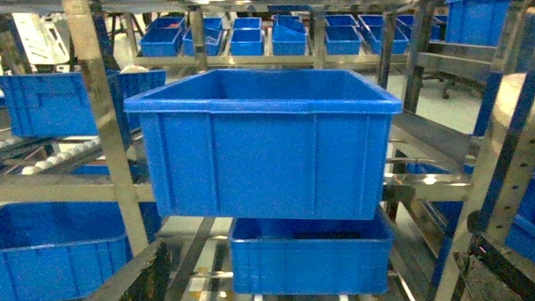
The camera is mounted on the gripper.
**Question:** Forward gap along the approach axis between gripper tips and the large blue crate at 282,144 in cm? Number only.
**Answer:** 33.4

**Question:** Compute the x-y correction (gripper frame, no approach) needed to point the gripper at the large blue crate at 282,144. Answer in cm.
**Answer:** left: 1.6, down: 13.2

